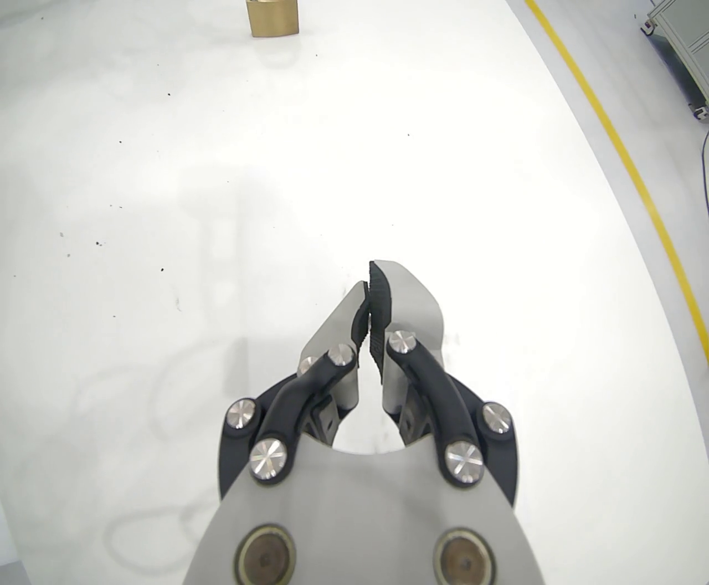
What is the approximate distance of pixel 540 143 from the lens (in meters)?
0.264

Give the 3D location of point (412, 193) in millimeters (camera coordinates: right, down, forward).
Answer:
(46, -77, 228)

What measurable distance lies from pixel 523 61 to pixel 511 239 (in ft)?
0.756

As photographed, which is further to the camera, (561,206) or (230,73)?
(561,206)

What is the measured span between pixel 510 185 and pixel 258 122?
23.5 cm

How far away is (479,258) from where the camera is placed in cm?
22.5

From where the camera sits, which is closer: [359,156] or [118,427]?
[118,427]

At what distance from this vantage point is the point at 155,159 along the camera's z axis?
200 mm

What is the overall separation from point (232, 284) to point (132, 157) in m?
0.136

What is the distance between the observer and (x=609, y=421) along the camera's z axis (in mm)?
215

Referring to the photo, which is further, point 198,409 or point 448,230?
point 448,230

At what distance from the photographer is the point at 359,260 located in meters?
0.207

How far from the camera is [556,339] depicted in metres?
0.222

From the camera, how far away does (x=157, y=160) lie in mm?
200

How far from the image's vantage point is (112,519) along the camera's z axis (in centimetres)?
14.8

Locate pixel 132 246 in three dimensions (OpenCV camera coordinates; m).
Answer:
(-0.168, -0.026, 0.185)

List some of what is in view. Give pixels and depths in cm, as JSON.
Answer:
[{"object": "padlock", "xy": [272, 19], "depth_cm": 22.4}]

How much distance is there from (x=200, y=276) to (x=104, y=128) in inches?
6.18
